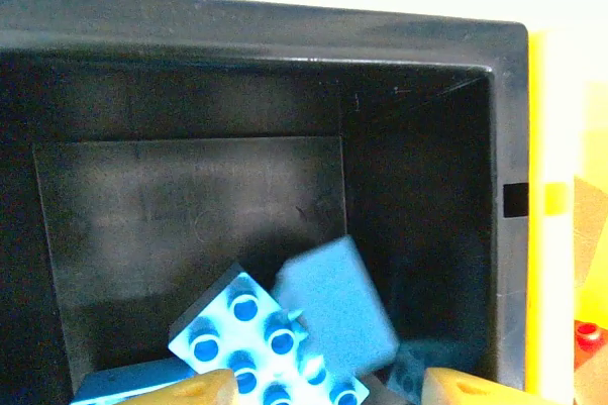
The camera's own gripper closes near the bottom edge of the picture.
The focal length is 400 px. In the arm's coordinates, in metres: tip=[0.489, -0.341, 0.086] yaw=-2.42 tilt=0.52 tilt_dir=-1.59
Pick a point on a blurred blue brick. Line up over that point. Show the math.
Blurred blue brick: pixel (333, 303)
Going straight down, the gripper lands at: (291, 345)
Offset right in the picture ≈ 0.013 m
Offset up in the picture ≈ 0.012 m
Picture right, in the arm's axes = (cos(yaw), sin(yaw)) = (cos(-2.42), sin(-2.42)) = (-0.751, -0.661)
Picture up, in the arm's axes = (-sin(yaw), cos(yaw)) = (0.661, -0.751)
Move = offset right * picture right + offset up * picture up = 0.013 * (-0.751, -0.661) + 0.012 * (0.661, -0.751) = (-0.002, -0.018) m
New position = tip + move = (0.489, -0.341) + (-0.002, -0.018) = (0.487, -0.359) m
Length of the move = sqrt((-0.002)^2 + (-0.018)^2) = 0.018 m
Lined up already (within 0.02 m)? 0.018 < 0.02, so yes
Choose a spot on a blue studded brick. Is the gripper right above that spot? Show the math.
Blue studded brick: pixel (268, 369)
Going straight down, the gripper lands at: (291, 345)
Offset right in the picture ≈ -0.007 m
Offset up in the picture ≈ -0.009 m
Picture right, in the arm's axes = (cos(yaw), sin(yaw)) = (cos(-2.42), sin(-2.42)) = (-0.751, -0.661)
Picture up, in the arm's axes = (-sin(yaw), cos(yaw)) = (0.661, -0.751)
Move = offset right * picture right + offset up * picture up = -0.007 * (-0.751, -0.661) + (-0.009) * (0.661, -0.751) = (-0.001, 0.011) m
New position = tip + move = (0.489, -0.341) + (-0.001, 0.011) = (0.488, -0.330) m
Length of the move = sqrt((-0.001)^2 + 0.011^2) = 0.011 m
Lined up (within 0.02 m)? 0.011 < 0.02, so yes
